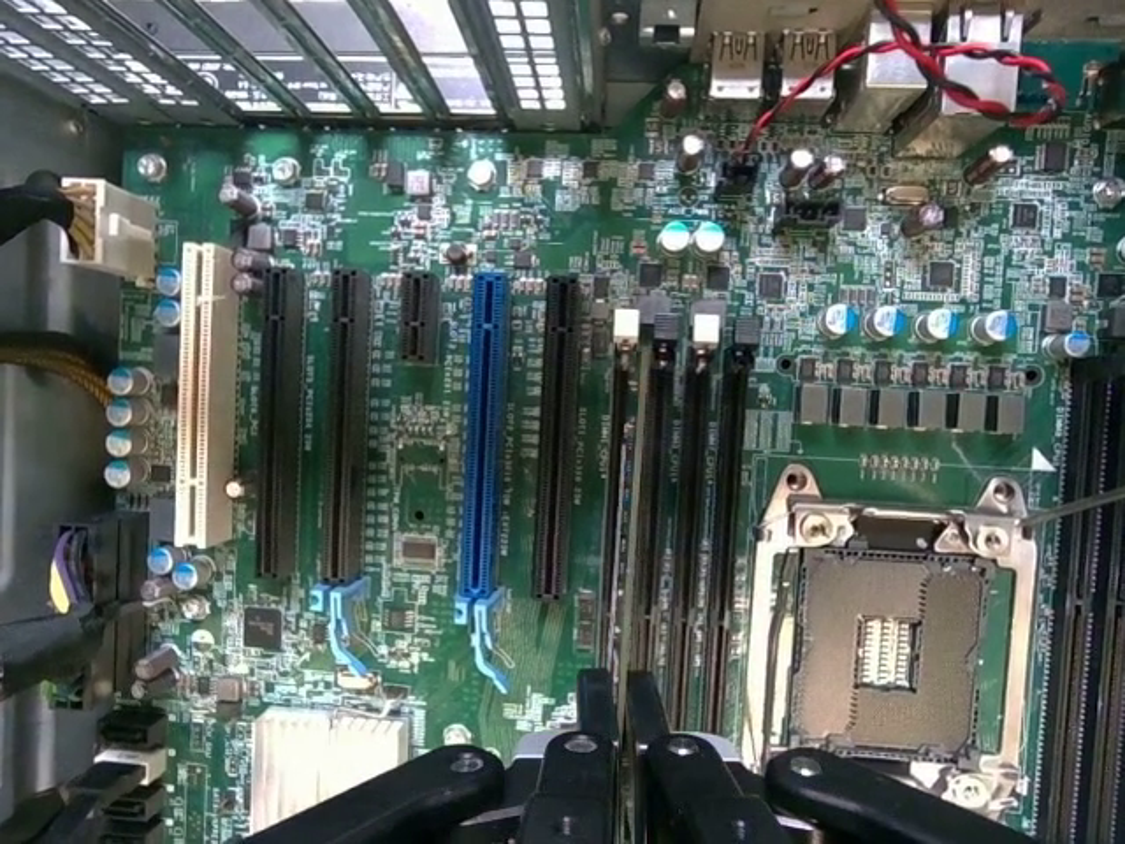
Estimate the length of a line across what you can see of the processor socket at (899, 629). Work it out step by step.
Actual span ≈ 7.8 cm
Edge pixels: (751, 617), (1033, 640)
Apparent span = √((1033 - 751)² + (640 - 617)²) = 283 px
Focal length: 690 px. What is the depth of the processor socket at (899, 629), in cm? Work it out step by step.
Depth = focal length × actual span / apparent span = 690 × 7.8 / 283 = 19.0 cm
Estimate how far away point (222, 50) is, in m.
0.16
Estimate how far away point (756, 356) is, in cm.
19.5
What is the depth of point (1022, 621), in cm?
19.1
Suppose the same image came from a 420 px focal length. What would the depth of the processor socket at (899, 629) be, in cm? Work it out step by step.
Depth = focal length × actual span / apparent span = 420 × 7.8 / 283 = 11.6 cm
